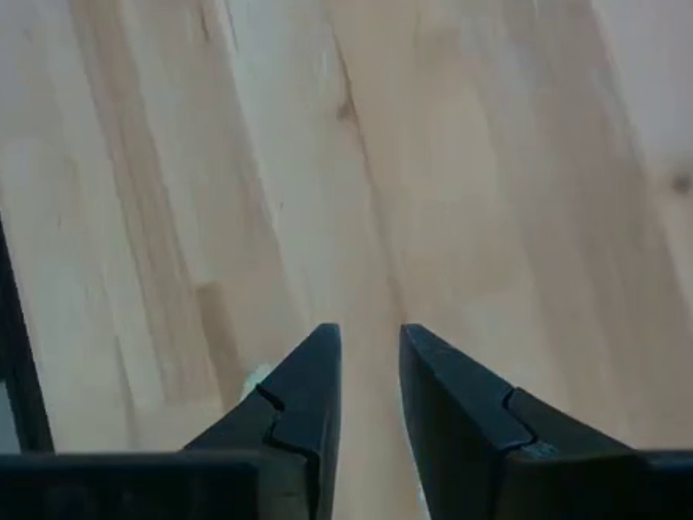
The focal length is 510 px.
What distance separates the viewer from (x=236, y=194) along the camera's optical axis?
212mm

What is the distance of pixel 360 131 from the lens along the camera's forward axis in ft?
0.647

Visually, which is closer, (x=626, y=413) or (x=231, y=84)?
(x=626, y=413)

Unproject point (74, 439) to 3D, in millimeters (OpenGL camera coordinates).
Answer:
(-129, -85, -237)

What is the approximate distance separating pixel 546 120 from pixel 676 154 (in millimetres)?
42

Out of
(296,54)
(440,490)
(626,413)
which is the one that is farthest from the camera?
(296,54)

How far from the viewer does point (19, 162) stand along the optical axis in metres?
0.243

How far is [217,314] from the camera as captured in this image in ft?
0.707

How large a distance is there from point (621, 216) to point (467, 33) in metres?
0.083

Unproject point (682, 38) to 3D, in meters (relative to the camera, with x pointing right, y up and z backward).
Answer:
(0.108, 0.072, -0.167)

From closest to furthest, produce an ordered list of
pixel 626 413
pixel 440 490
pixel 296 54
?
pixel 440 490 → pixel 626 413 → pixel 296 54

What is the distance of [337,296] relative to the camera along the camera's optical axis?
0.201 m

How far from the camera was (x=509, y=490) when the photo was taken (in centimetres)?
6.0

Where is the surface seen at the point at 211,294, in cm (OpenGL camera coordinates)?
(-5.7, -1.5, -21.6)

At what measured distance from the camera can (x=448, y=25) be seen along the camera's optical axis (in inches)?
7.38

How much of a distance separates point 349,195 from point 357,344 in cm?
5.8

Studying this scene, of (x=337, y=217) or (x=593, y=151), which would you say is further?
(x=337, y=217)

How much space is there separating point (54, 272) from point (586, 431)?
243 mm

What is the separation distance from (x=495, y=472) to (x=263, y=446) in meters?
0.029

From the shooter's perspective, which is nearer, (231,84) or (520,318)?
(520,318)

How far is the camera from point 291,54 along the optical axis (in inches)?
8.04

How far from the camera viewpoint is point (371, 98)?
19.6 cm

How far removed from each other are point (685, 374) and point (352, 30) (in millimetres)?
168
